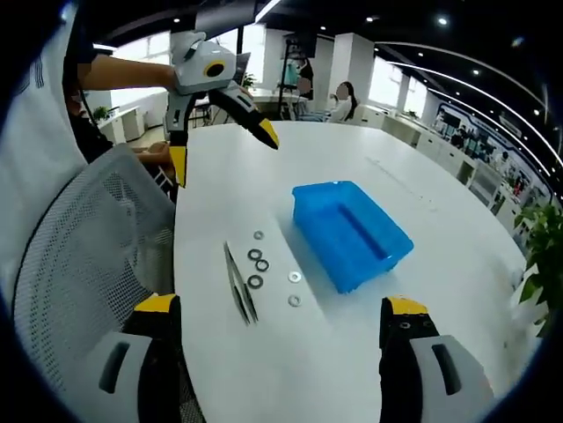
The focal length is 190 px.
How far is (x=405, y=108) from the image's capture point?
4252 millimetres

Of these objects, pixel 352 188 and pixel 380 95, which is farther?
pixel 380 95

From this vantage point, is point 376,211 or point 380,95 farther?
point 380,95

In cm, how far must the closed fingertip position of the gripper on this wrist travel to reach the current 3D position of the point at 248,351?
8.9

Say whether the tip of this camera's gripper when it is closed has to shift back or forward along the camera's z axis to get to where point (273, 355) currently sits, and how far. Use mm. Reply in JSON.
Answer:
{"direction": "forward", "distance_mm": 25}

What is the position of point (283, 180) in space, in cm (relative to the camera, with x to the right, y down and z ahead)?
(0.1, -7.7, 40.0)

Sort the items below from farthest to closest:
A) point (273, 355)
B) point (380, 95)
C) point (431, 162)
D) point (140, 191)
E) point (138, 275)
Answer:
point (380, 95)
point (431, 162)
point (140, 191)
point (138, 275)
point (273, 355)

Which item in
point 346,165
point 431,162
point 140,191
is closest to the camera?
point 140,191

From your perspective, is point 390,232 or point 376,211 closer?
point 390,232

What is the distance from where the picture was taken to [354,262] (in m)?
0.25

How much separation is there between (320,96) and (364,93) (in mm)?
1136

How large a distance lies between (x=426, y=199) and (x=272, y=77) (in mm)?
4069

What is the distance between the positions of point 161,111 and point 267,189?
467.4cm

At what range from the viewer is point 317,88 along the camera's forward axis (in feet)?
12.51

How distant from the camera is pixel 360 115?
3297mm

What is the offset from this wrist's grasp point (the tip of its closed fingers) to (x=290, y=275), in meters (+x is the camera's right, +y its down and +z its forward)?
(0.005, 0.014, 0.102)

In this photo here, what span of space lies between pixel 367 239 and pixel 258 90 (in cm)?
338.4

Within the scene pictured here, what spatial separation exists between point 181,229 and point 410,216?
457 mm

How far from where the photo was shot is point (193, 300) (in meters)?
0.18

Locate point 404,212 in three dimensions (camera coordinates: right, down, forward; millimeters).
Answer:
(272, -7, 358)

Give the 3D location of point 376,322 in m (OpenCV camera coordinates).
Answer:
(0.113, 0.130, 0.181)

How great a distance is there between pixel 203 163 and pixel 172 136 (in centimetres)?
27.1

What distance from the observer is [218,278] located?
0.699 ft

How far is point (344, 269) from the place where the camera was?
0.19 metres

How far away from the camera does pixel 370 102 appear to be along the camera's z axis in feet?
12.88

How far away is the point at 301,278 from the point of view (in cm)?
22.5

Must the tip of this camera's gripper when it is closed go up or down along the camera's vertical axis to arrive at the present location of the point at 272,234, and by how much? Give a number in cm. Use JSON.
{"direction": "up", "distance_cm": 3.3}
